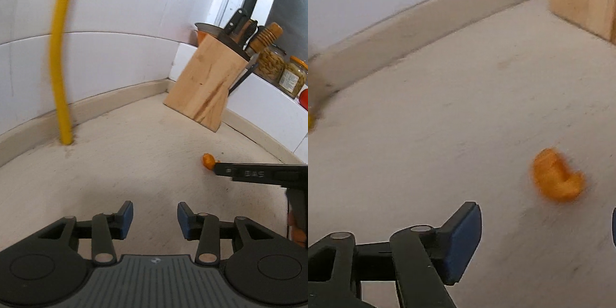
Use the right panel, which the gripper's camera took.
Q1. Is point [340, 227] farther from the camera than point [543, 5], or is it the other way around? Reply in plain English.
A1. Point [543, 5] is further away.

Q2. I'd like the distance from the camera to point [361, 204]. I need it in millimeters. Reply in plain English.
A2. Roughly 252 mm from the viewpoint.

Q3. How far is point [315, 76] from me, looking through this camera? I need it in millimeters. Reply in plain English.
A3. The camera is 345 mm from point [315, 76].

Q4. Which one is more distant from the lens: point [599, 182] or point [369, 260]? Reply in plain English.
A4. My answer is point [599, 182].

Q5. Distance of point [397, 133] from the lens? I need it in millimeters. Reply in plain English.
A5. Roughly 291 mm.

